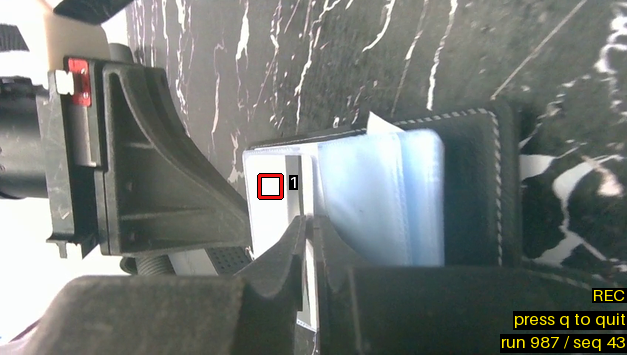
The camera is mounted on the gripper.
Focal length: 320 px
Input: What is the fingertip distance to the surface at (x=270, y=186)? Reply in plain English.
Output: About 3.2 cm.
